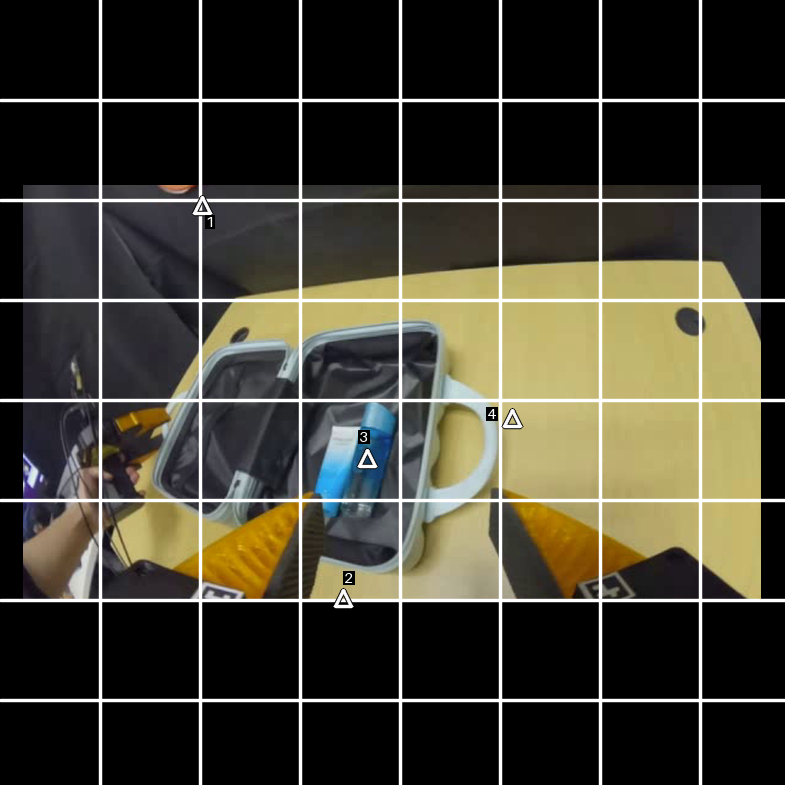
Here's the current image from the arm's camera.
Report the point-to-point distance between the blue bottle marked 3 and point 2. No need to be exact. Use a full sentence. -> The blue bottle marked 3 and point 2 sit about 0.19 m from each other.
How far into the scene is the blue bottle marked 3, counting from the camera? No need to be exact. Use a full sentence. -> The blue bottle marked 3 is at a depth of 0.44 m.
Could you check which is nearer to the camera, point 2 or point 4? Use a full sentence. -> Checking point 2 against point 4, the one with less depth is point 2.
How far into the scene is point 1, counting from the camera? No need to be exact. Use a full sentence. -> The depth of point 1 is 0.63 m.
